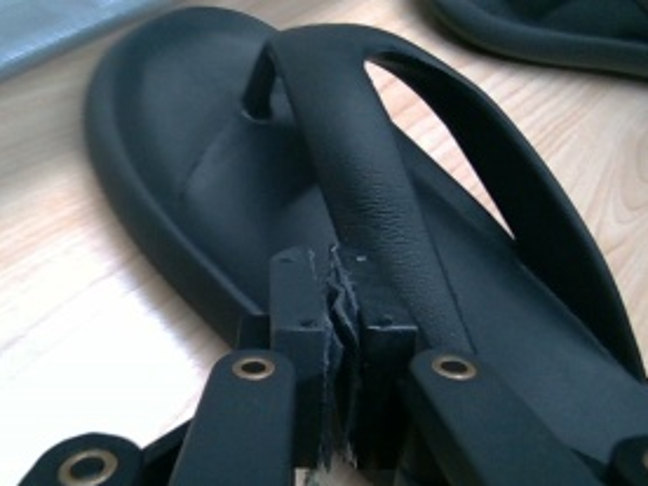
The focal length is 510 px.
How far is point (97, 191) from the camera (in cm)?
17.8
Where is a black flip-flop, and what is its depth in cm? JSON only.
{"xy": [257, 160], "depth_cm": 18.3}
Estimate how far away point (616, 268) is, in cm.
23.4
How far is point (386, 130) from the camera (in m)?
0.14
